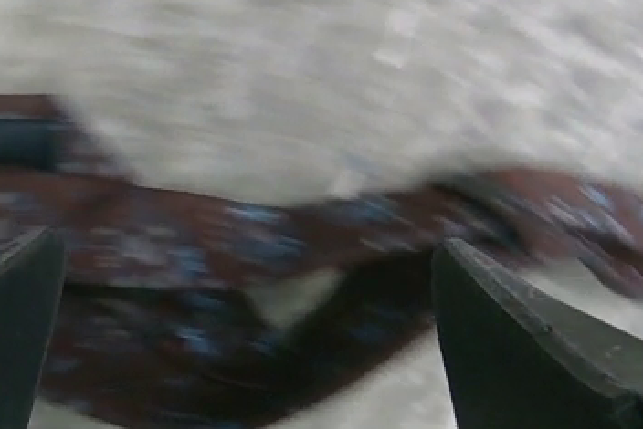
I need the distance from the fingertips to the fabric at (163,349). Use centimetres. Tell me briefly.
Approximately 9.9 centimeters.
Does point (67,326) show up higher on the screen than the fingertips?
No.
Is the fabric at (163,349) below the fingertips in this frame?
Yes.
